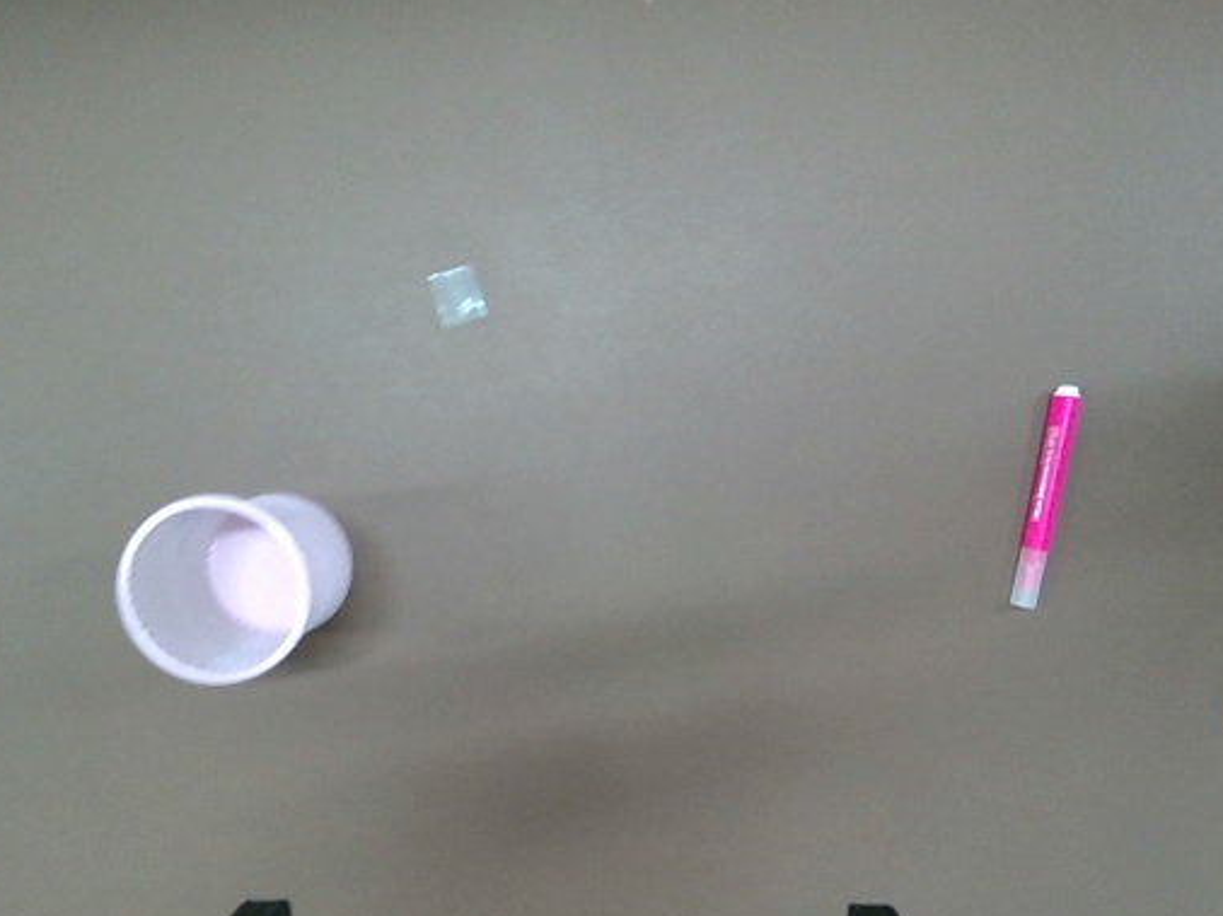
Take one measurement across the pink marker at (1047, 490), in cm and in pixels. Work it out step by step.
True size ≈ 13.2 cm
Endpoints: (1023, 608), (1069, 385)
Apparent size = √((1069 − 1023)² + (608 − 385)²) = 228 px
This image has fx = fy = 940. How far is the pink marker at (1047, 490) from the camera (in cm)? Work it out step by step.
Distance from the camera = focal length × true size / apparent size = 940 × 13.2 / 228 = 54.4 cm
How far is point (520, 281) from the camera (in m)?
0.519
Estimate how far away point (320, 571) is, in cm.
47.8
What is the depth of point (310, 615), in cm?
46.1
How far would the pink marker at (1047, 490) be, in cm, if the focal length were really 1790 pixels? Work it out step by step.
Distance from the camera = focal length × true size / apparent size = 1790 × 13.2 / 228 = 103.6 cm
